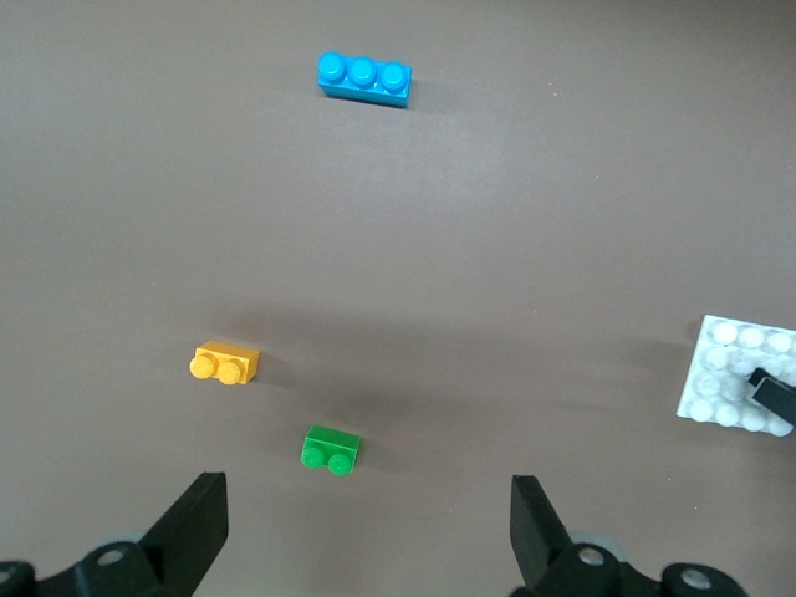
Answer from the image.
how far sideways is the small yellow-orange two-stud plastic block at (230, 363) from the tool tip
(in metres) 0.182 m to the left
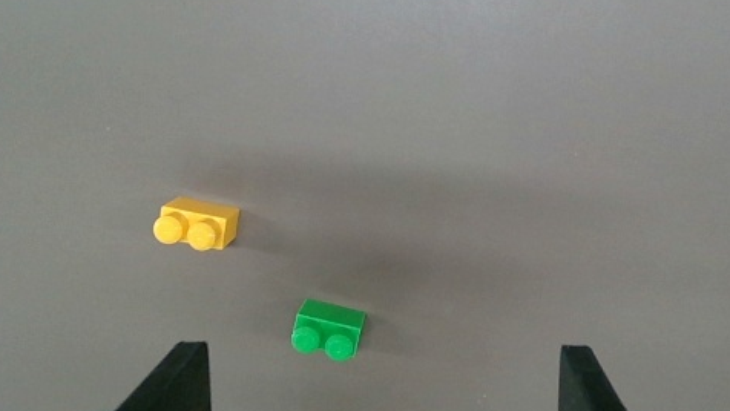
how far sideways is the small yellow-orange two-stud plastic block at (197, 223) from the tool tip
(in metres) 0.199 m to the left
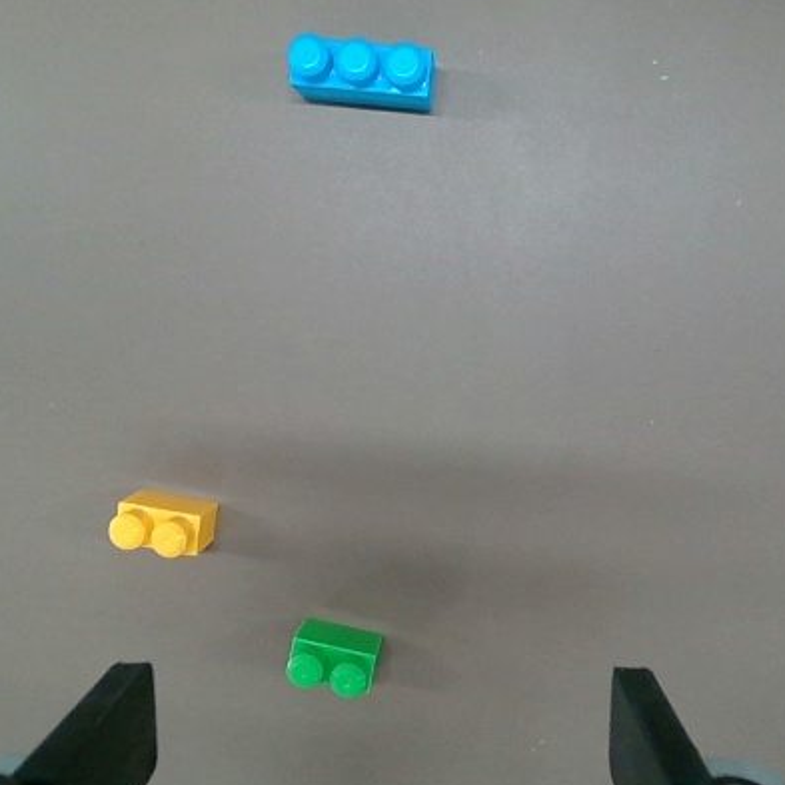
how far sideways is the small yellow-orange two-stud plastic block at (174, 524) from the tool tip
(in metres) 0.176 m to the left
